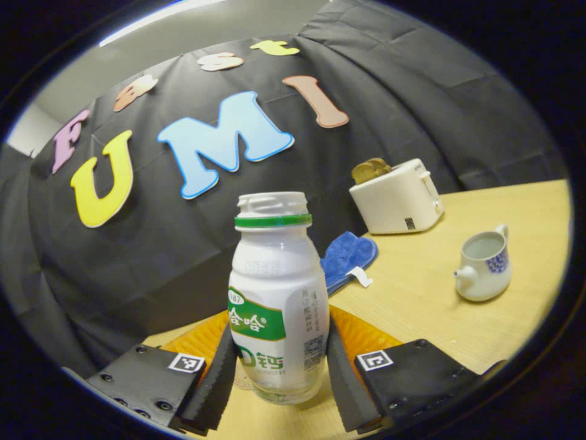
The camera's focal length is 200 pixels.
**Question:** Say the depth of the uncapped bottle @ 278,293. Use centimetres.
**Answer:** About 8.4 centimetres

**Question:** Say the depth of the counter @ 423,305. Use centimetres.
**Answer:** About 22.6 centimetres

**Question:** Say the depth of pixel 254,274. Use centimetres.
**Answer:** About 8.7 centimetres

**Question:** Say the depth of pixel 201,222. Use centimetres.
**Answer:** About 51.2 centimetres

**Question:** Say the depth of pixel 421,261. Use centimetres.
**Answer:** About 33.7 centimetres

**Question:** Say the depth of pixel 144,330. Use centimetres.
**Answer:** About 46.5 centimetres

